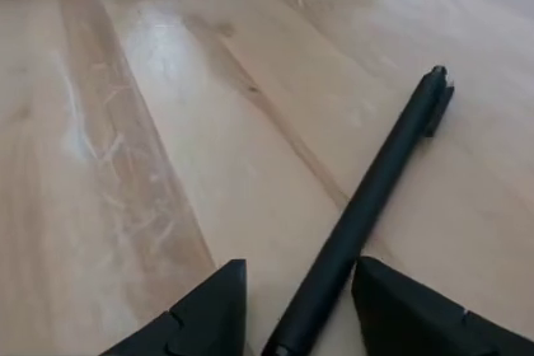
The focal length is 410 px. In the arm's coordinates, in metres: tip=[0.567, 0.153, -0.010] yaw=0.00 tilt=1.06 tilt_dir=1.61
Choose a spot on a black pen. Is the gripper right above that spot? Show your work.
Black pen: at (362, 216)
Going straight down, the gripper lands at: (301, 275)
Error right in the picture ≈ 0.016 m
Error up in the picture ≈ 0.011 m
Picture right, in the arm's axes = (cos(yaw), sin(yaw)) = (cos(0.00), sin(0.00)) = (1.000, 0.000)
Picture up, in the arm's axes = (-sin(yaw), cos(yaw)) = (0.000, 1.000)
Move = error right × picture right + error up × picture up = 0.016 × (1.000, 0.000) + 0.011 × (0.000, 1.000) = (0.016, 0.011) m
New position = tip + move = (0.567, 0.153) + (0.016, 0.011) = (0.583, 0.164) m
Distance to move = √(0.016² + 0.011²) = 0.019 m
Lined up (within 0.02 m)? 0.019 < 0.02, so yes
